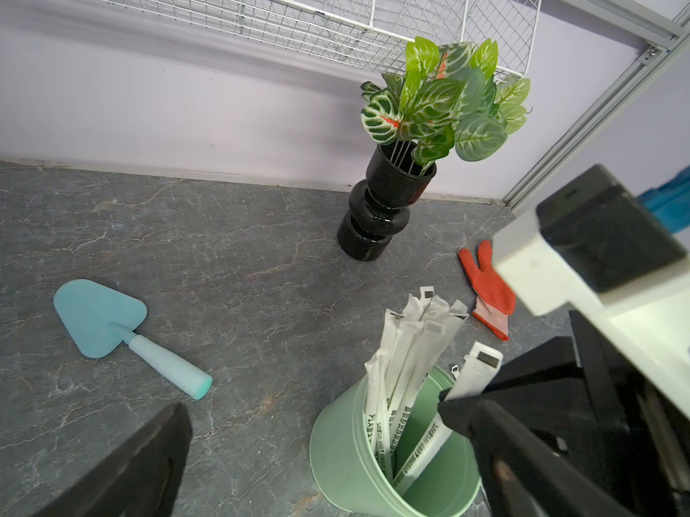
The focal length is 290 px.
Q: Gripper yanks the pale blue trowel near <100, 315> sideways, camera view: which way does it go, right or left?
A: Right.
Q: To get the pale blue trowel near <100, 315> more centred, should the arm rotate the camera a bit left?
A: Yes.
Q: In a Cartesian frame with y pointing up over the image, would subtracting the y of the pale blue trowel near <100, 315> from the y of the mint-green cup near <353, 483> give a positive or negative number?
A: Negative.
